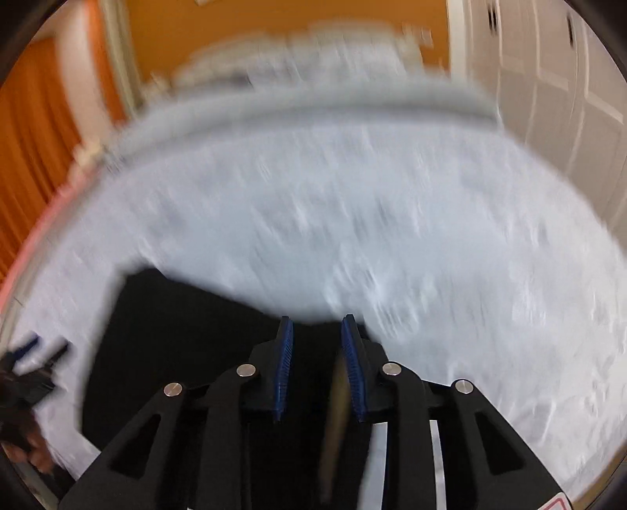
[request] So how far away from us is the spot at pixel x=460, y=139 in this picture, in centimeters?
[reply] 52
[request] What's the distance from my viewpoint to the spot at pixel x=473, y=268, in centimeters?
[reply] 25
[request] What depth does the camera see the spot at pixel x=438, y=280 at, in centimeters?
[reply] 25
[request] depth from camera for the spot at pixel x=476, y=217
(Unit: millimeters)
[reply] 311
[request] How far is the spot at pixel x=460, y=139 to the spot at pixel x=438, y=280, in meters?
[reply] 0.53
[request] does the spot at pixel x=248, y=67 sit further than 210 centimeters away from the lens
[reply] no
